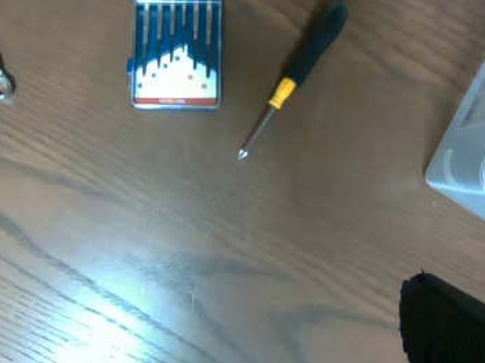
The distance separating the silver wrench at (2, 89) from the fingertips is 315 millimeters.
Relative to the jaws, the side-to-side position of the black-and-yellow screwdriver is 116 millimeters right.
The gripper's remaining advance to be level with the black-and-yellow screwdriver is 297 millimeters.
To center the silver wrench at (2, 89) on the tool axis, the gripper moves 148 millimeters left and 54 millimeters down.
